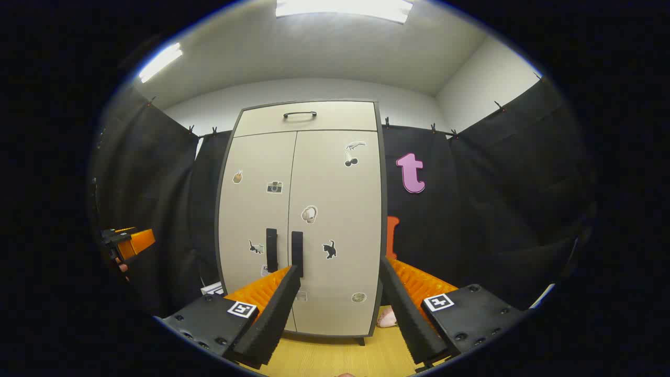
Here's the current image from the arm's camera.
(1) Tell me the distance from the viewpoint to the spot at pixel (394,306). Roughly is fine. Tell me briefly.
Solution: 0.09 m, roughly.
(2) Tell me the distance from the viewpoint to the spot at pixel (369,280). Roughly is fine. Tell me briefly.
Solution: 0.40 m, roughly.
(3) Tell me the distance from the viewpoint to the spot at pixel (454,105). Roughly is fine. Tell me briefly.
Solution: 1.43 m, roughly.
